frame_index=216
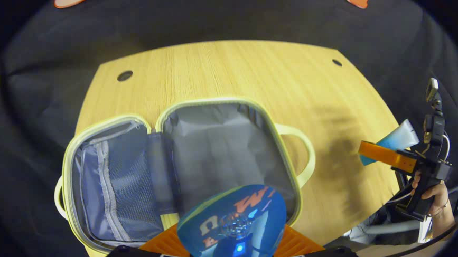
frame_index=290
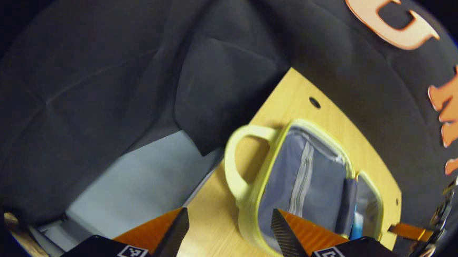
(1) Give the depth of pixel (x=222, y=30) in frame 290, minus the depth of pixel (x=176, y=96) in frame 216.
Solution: 5.2 inches
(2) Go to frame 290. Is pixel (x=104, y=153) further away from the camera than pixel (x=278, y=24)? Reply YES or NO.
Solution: YES
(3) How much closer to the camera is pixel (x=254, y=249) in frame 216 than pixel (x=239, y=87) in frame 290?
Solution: 26.6 inches
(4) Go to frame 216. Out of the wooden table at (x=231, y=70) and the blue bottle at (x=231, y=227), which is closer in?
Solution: the blue bottle
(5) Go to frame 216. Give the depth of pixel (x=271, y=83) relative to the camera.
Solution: about 19.0 inches
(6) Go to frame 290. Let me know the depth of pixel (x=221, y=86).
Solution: about 29.6 inches
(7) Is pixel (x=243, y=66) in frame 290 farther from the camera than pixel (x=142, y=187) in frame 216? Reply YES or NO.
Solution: YES
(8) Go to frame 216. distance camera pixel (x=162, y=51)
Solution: about 20.7 inches
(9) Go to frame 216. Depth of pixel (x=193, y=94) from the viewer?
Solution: about 17.1 inches
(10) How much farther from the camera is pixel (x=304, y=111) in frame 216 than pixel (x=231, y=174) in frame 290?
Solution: 9.2 inches
